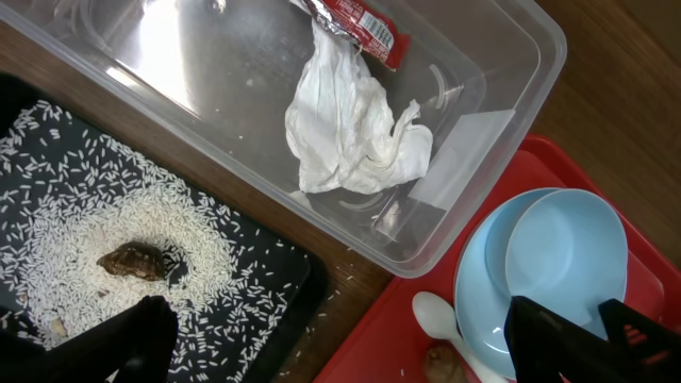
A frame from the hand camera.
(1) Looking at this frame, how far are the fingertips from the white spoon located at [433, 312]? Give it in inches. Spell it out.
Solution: Ten inches
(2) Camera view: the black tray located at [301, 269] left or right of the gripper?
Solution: Left
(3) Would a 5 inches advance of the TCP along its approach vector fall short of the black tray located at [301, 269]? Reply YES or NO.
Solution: YES
